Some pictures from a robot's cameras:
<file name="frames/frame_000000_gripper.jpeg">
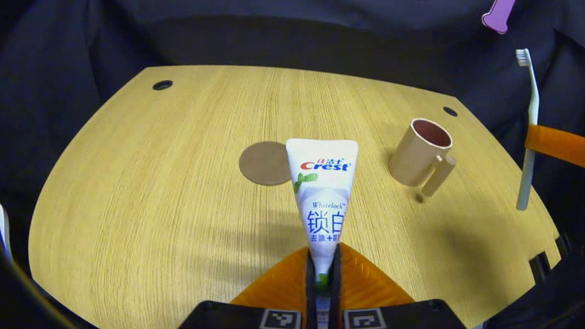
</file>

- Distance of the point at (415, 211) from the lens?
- Looks like 281 mm.
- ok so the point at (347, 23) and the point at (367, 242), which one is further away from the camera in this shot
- My answer is the point at (347, 23).
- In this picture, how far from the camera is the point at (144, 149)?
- The camera is 310 mm from the point at (144, 149).
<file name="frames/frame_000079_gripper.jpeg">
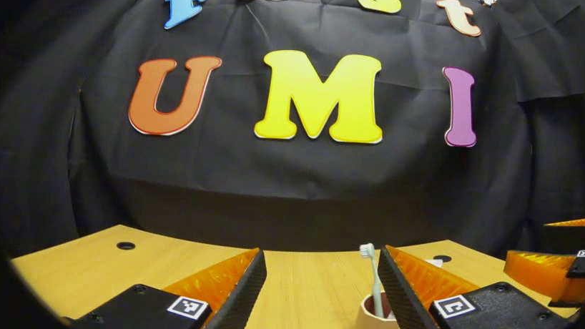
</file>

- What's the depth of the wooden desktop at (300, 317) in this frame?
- Depth: 286 mm.
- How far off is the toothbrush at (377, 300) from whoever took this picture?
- Looks like 206 mm.
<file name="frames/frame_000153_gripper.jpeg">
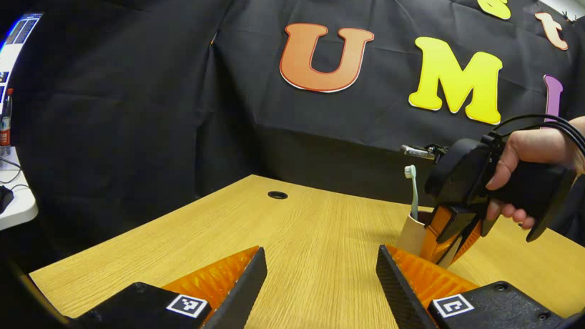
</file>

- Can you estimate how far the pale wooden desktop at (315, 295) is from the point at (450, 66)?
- I get 773 mm.
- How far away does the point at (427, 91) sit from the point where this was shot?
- Its depth is about 575 mm.
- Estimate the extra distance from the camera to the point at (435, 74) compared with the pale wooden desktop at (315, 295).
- 329 mm.
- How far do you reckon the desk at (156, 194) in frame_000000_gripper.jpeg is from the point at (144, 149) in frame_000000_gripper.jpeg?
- 104 mm or so.
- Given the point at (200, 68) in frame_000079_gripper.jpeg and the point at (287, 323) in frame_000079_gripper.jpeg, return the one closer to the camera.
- It's the point at (287, 323) in frame_000079_gripper.jpeg.
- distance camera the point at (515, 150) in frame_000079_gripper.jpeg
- Close to 532 mm.
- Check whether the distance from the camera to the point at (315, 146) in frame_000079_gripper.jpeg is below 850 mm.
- yep
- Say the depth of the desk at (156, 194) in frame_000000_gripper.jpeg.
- It's about 259 mm away.
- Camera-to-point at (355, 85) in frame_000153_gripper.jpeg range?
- 628 mm, roughly.
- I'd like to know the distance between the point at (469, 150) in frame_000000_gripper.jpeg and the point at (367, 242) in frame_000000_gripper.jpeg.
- Somewhere around 382 mm.
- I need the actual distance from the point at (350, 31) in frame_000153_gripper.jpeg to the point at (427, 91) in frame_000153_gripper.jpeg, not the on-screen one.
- About 333 mm apart.
